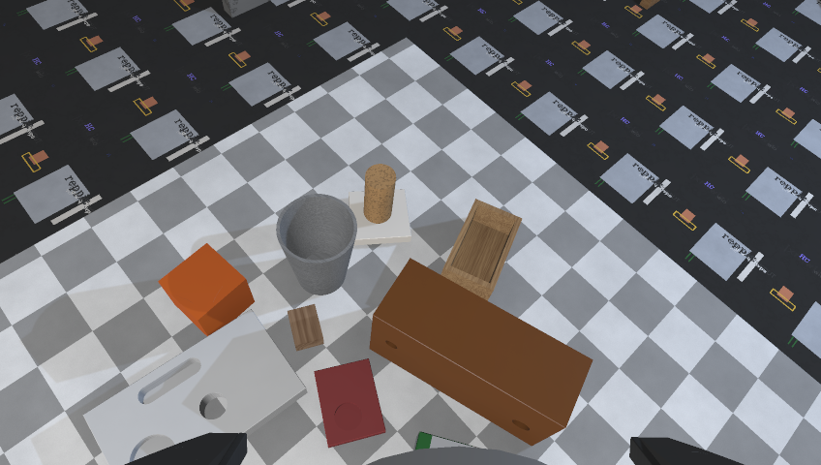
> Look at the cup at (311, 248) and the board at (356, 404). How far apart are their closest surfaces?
3 in
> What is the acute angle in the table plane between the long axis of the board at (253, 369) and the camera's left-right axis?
39°
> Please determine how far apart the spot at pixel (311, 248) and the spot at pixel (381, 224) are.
3 in
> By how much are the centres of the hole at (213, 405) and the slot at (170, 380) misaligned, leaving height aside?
2 in
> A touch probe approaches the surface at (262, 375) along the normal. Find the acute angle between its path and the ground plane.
90°
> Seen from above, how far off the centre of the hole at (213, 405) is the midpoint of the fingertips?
7 in
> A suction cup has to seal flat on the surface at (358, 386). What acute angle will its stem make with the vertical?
0°
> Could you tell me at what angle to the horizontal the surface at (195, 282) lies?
0°
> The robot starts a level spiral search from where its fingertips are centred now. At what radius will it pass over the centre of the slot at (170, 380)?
8 in
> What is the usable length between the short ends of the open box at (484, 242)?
3 in
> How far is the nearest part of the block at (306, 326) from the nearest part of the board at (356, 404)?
1 in
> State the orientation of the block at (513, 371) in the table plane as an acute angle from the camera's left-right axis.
30°
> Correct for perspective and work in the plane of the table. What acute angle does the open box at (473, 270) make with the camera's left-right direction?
66°
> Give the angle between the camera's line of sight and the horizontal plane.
60°
